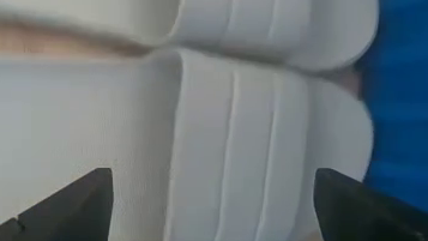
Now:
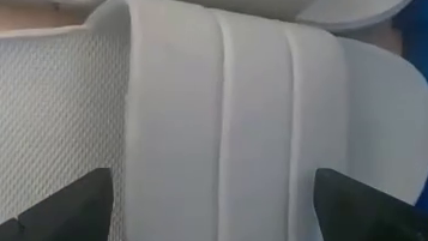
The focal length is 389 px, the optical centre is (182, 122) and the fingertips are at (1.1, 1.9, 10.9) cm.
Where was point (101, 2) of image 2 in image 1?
[159, 47]
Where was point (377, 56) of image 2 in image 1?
[334, 95]
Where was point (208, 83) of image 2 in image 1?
[222, 112]
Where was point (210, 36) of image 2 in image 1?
[227, 84]
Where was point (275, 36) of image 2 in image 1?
[266, 84]
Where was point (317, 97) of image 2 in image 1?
[288, 124]
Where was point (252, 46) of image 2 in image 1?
[251, 91]
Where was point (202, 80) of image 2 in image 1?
[219, 106]
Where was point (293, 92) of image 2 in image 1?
[272, 122]
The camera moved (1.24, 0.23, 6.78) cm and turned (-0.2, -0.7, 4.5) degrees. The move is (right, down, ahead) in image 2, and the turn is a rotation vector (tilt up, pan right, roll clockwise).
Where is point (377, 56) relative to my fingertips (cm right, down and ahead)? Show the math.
Same point in image 1: (334, 95)
Lens distortion: small
Corrected for the turn = (334, 95) rotated by (0.2, 0.7, -4.5) degrees = (337, 81)
Disparity in x = 337 - 377 = -40 px
Pixels from centre = 337 - 182 = 155 px
Depth = (focal length × move right - pixels from centre × move ahead) / disparity = (389 × 1.24 - 155 × 6.78) / (-40) = (482.36 - 1050.9) / (-40) = -568.54 / (-40) = 14.2 cm
Right of the camera = (x - centre x) × depth / focal length = (377 - 182) × 14.2 / 389 = 7.1 cm
Down from the camera = (y - centre y) × depth / focal length = (56 - 122) × 14.2 / 389 = -2.4 cm
From the fingertips = (right, down, depth) - fingertips = (7.1, -2.4, 14.2) - (1.1, 1.9, 10.9) = (6.0, -4.3, 3.3) cm
Between the fingers? no
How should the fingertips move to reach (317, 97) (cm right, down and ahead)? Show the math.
Same point in image 1: (288, 124)
Lens distortion: small
Corrected for the turn = (288, 124) rotated by (0.2, 0.7, -4.5) degrees = (293, 114)
Disparity in x = 293 - 317 = -24 px
Pixels from centre = 293 - 182 = 111 px
Depth = (focal length × move right - pixels from centre × move ahead) / disparity = (389 × 1.24 - 111 × 6.78) / (-24) = (482.36 - 752.58) / (-24) = -270.22 / (-24) = 11.3 cm
Right of the camera = (x - centre x) × depth / focal length = (317 - 182) × 11.3 / 389 = 3.9 cm
Down from the camera = (y - centre y) × depth / focal length = (97 - 122) × 11.3 / 389 = -0.7 cm
From the fingertips = (right, down, depth) - fingertips = (3.9, -0.7, 11.3) - (1.1, 1.9, 10.9) = (2.8, -2.6, 0.4) cm
Between the fingers? no
